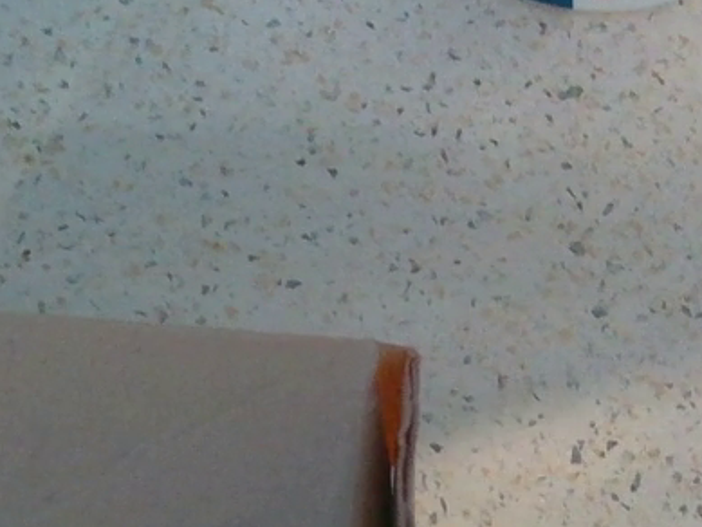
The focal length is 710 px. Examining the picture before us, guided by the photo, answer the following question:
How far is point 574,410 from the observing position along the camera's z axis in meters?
0.170

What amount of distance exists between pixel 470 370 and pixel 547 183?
55mm

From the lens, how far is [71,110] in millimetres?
185

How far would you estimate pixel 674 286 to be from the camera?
0.181m

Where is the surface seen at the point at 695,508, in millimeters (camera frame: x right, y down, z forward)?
(85, 60, 165)

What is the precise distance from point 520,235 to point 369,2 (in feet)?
0.250

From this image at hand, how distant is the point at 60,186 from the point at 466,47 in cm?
11.2

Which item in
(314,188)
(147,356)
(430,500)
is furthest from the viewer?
(314,188)

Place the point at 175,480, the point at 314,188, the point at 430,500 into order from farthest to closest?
the point at 314,188 > the point at 430,500 > the point at 175,480

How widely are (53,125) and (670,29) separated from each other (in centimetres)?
16.9

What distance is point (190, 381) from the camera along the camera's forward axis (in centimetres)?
8.8

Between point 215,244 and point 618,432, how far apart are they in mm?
110

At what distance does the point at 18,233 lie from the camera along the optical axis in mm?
175

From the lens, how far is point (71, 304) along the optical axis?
0.560ft

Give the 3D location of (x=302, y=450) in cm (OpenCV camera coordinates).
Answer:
(-0.5, 2.0, 7.4)

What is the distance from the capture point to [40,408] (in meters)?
0.082

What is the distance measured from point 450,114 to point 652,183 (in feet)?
0.188

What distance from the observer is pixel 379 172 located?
185 millimetres

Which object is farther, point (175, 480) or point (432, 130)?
point (432, 130)

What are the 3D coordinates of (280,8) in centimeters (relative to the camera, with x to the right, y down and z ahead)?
(-1.9, -6.8, 19.7)

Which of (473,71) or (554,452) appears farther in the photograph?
(473,71)

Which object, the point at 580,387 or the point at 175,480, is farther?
the point at 580,387

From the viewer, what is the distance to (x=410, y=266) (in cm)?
17.8
